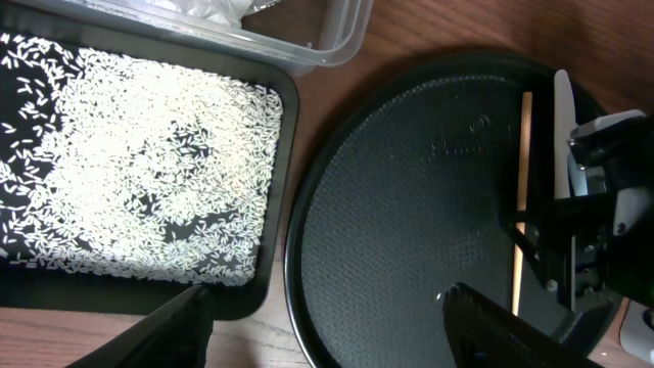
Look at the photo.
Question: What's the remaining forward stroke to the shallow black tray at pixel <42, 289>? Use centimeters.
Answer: Roughly 10.9 cm ahead of the tips.

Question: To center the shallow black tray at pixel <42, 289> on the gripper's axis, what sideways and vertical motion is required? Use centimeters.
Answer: Move 20.8 cm left and 10.1 cm down.

